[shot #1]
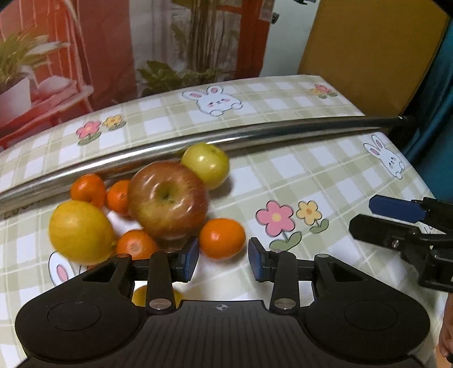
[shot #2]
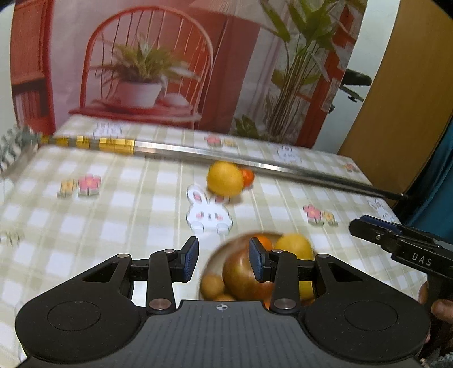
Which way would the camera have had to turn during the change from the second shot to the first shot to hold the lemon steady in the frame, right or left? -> left
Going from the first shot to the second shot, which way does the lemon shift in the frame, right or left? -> right
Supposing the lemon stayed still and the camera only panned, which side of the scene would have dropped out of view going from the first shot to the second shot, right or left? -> right
